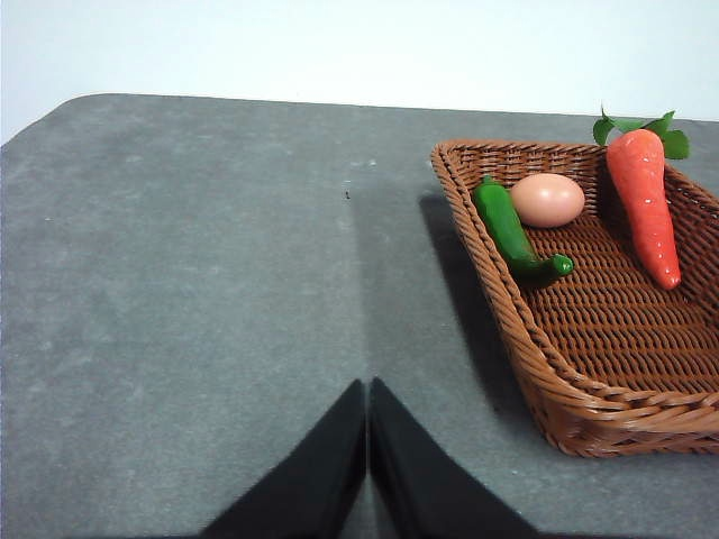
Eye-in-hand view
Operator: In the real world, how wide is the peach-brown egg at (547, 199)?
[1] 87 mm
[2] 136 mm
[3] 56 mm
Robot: 3
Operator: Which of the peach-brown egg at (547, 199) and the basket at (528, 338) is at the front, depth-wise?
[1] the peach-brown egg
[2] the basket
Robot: 2
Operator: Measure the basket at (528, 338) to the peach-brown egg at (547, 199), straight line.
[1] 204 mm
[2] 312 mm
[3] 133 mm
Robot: 1
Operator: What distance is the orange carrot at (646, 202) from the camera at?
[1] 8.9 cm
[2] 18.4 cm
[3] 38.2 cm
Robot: 3
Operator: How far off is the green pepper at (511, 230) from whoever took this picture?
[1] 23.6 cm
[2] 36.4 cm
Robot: 2
